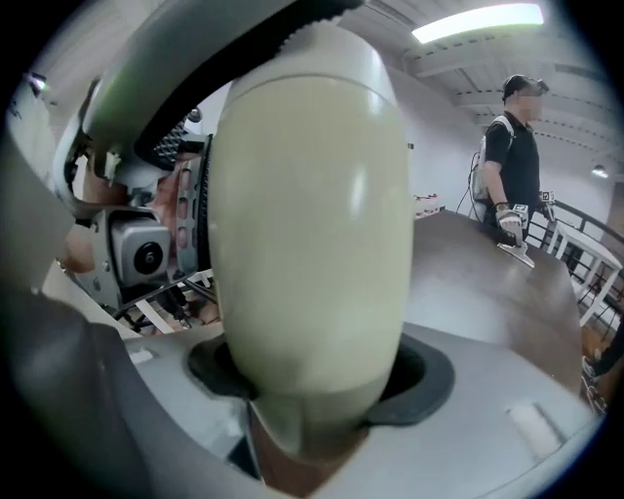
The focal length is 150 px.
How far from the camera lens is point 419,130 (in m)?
1.655

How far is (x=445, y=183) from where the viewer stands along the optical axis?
7.632 feet

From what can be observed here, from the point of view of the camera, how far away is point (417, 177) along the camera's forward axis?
2021 millimetres

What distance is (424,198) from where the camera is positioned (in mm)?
2172

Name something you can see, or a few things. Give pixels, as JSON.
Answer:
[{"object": "cream plastic bottle", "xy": [312, 225]}]

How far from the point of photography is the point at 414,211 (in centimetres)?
221.7

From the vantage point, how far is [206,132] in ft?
3.004

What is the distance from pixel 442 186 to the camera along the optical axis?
2330 millimetres
